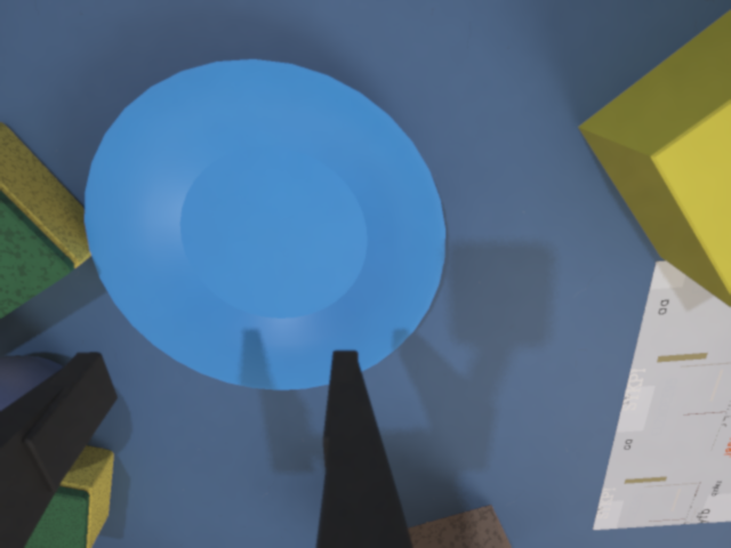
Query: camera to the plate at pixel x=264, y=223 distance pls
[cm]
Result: It's roughly 20.7 cm from the lens.
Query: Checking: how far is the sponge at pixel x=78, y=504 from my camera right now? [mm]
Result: It's roughly 247 mm from the lens.
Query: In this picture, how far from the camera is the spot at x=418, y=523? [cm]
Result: Depth: 31.4 cm.
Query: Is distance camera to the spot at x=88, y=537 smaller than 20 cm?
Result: no
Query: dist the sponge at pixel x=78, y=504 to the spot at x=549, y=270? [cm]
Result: The distance is about 27.9 cm.
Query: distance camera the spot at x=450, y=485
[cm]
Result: Maybe 29.6 cm.
